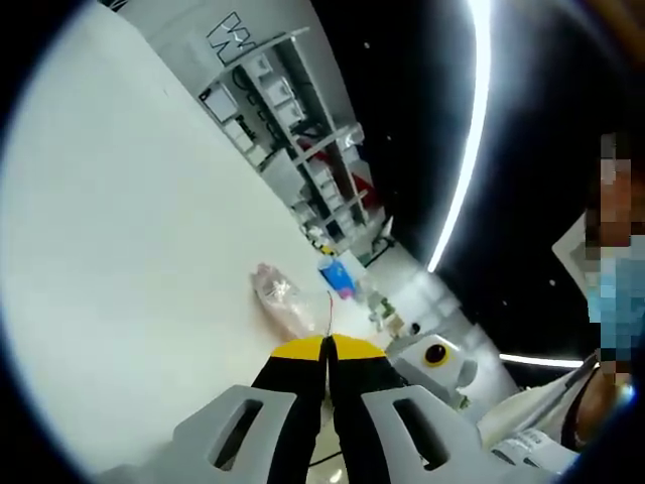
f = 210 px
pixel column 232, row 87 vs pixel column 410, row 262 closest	Pixel column 232, row 87
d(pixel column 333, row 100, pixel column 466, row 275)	4.11 m
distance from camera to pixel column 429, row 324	4.25 m
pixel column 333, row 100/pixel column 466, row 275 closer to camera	Pixel column 333, row 100
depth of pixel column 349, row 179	3.42 m
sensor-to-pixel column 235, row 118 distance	2.30 m
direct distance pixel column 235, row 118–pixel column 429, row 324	5.40 m
